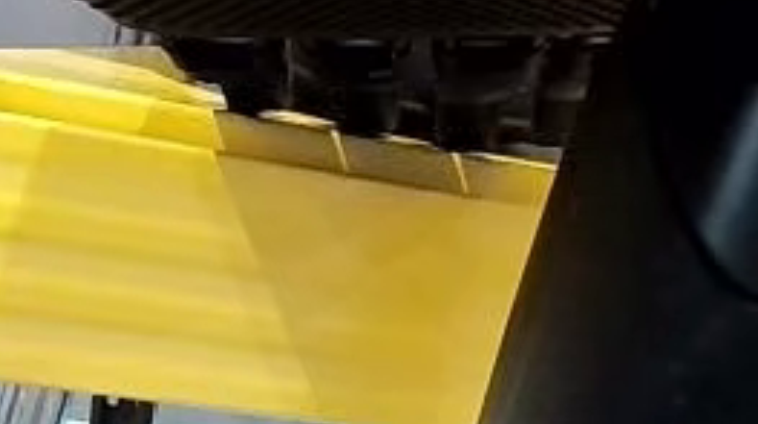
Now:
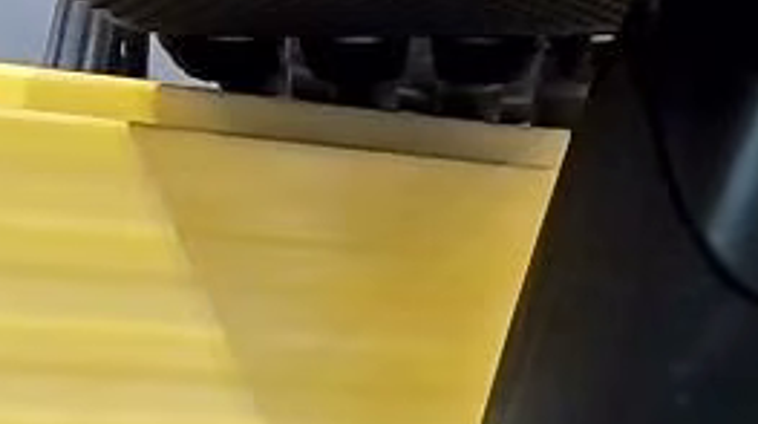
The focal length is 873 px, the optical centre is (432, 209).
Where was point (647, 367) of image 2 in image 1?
on the gripper
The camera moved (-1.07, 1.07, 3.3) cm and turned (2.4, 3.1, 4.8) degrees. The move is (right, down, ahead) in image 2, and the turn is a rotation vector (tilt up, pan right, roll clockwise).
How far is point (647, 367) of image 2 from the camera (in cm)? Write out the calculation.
Match in image 1: it moves with the camera, so can't triangulate
Depth ≈ 6.4 cm
